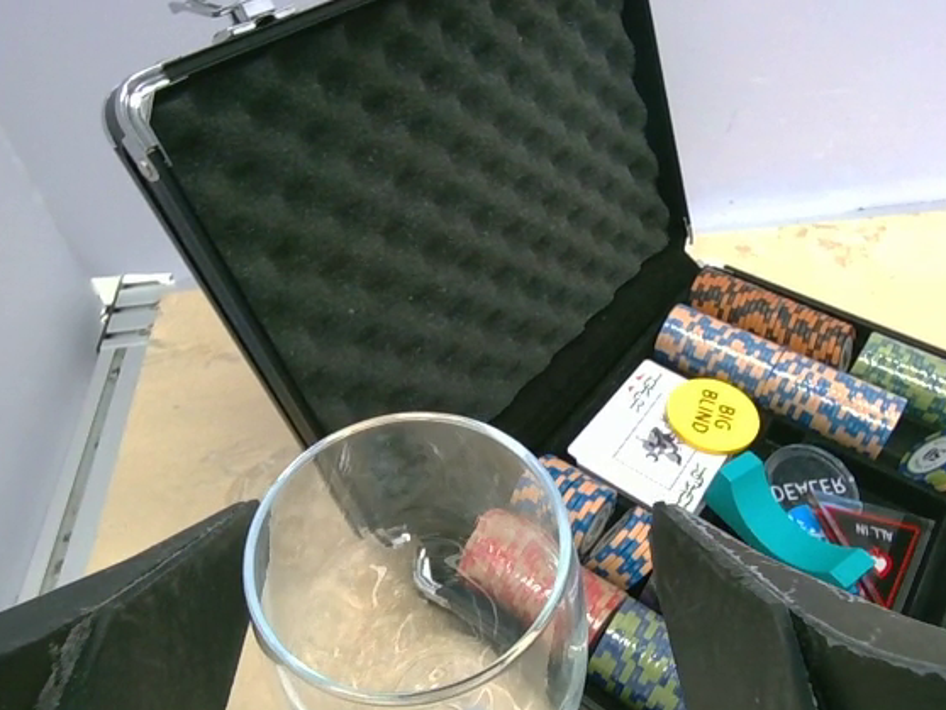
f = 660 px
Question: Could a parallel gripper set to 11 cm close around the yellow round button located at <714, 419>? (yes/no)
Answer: yes

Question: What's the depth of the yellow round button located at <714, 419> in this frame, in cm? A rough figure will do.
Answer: 36

